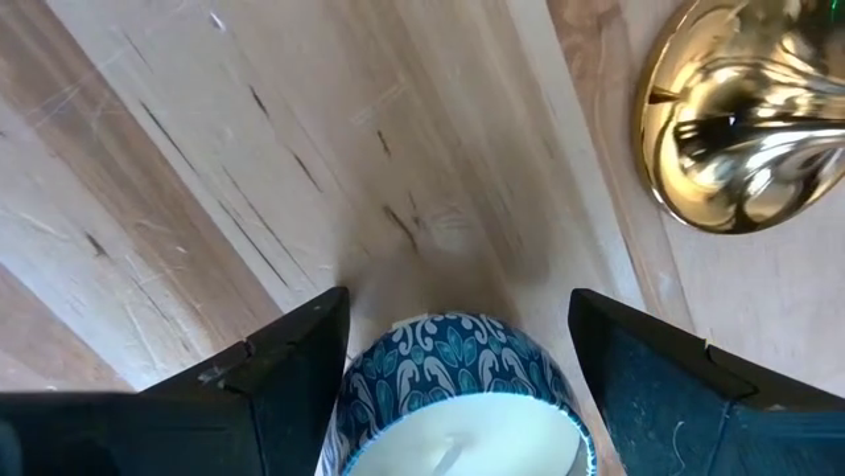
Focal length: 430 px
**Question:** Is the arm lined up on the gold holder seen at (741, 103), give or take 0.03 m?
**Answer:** No.

